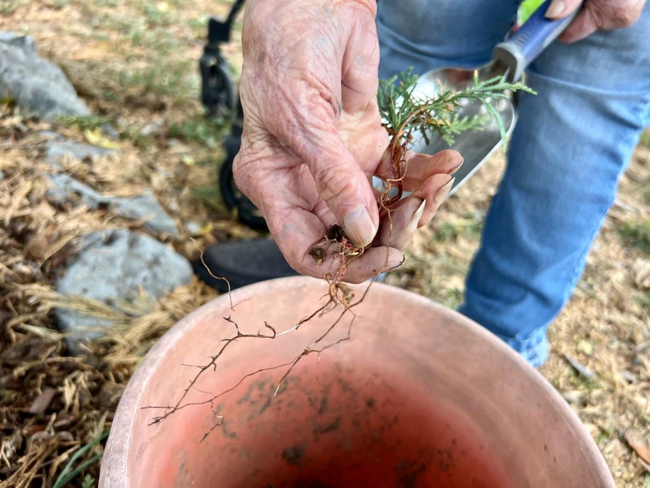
Give me the range from the camera to the black shoe. Measure in m.
1.33 metres
How much distance separates the camera from the gray rock near <117, 278>? Measure in m.
1.20 metres
